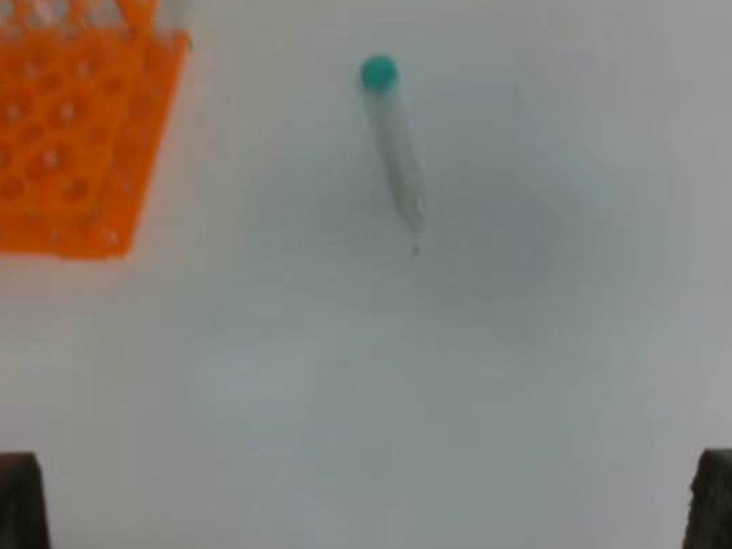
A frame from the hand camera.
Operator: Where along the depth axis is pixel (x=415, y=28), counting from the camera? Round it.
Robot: 53 cm from the camera.
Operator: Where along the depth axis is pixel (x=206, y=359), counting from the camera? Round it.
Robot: That's 42 cm.
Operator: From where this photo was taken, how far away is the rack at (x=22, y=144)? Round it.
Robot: 44 cm or so.
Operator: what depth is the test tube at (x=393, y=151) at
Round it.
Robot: The test tube at (x=393, y=151) sits about 48 cm away.
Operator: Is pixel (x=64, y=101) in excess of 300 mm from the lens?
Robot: Yes.
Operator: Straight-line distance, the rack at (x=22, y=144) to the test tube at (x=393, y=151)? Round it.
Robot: Straight line: 20 cm.
